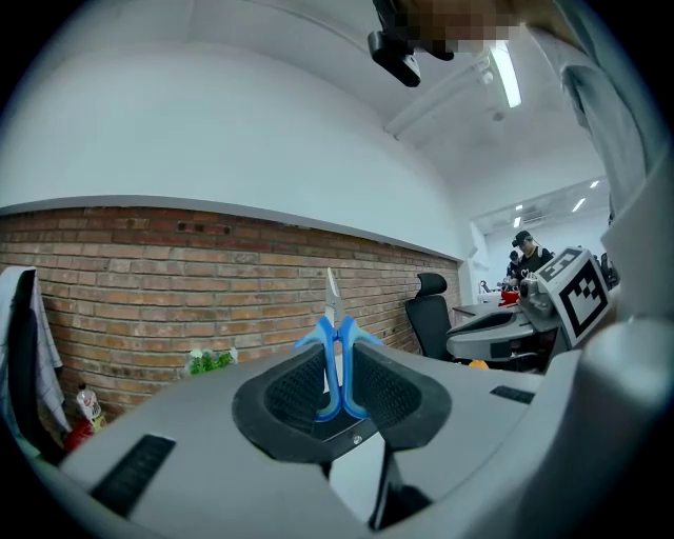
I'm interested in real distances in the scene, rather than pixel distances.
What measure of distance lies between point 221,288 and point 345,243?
74.4 centimetres

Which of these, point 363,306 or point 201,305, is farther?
point 363,306

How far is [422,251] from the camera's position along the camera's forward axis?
1533 millimetres

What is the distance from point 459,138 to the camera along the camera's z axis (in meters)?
2.036

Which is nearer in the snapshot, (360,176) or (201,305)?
(201,305)

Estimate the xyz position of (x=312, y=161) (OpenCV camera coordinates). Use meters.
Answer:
(-0.162, -0.610, 0.816)

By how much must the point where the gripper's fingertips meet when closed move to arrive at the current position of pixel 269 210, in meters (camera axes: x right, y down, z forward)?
(-0.313, -0.297, 0.518)

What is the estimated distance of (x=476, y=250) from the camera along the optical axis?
2.526 meters

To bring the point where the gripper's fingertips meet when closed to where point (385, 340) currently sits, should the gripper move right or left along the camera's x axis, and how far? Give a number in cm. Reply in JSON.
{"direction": "right", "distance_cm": 33.3}

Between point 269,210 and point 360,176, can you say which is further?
point 360,176

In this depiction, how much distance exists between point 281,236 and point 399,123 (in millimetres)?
2304

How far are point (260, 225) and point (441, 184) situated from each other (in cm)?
332.7

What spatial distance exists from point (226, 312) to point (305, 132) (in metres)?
1.125

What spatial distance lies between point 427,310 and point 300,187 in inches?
50.45

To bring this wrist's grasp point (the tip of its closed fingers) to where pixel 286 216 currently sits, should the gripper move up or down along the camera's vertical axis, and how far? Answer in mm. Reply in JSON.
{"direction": "up", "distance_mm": 287}

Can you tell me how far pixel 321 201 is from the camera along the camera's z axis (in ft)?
2.628

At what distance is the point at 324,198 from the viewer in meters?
0.819

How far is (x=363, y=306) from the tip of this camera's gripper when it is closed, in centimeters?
94.6

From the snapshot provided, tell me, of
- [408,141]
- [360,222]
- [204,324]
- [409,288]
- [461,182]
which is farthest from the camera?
[461,182]

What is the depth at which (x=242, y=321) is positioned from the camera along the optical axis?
1.983ft

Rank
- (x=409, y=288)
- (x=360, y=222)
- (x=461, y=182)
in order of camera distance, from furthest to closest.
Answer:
(x=461, y=182) → (x=409, y=288) → (x=360, y=222)

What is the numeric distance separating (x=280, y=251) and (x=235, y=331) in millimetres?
427

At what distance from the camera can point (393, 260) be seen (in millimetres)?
1321

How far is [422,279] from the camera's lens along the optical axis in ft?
3.813

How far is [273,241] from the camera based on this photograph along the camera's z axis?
75.0 cm

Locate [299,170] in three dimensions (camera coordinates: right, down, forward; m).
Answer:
(-0.215, -0.513, 0.753)

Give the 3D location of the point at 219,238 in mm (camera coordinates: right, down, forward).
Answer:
(-537, -125, 603)
